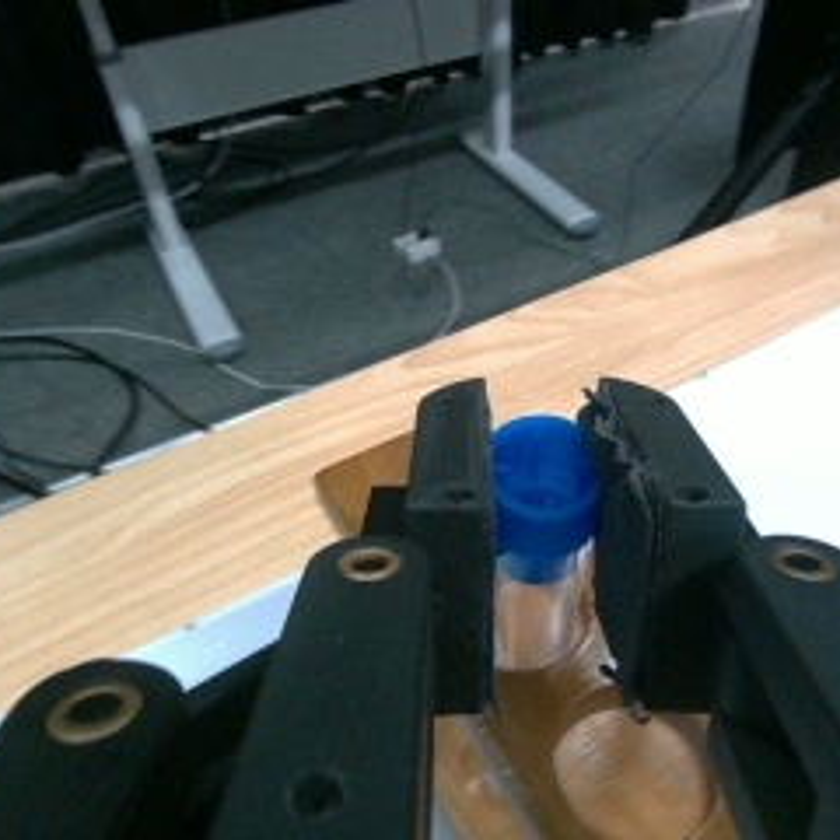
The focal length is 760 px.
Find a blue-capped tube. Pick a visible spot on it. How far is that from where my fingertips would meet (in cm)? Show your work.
Where the fingertips would meet: at (533, 471), depth ≈ 11.4 cm
Blue-capped tube: at (544, 460), depth ≈ 9.3 cm
Forward = object depth − fingertip depth = 9.3 − 11.4 = -2.1 cm
Right of the fingertips ≈ 0.0 cm
Down from the fingertips ≈ -0.3 cm
Straight-line distance = √(forward² + right² + down²) = √((-2.1)² + 0.0² + (-0.3)²) = 2.1 cm
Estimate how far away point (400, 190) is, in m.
1.691
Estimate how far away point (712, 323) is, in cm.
34.6
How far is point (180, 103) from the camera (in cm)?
139.1
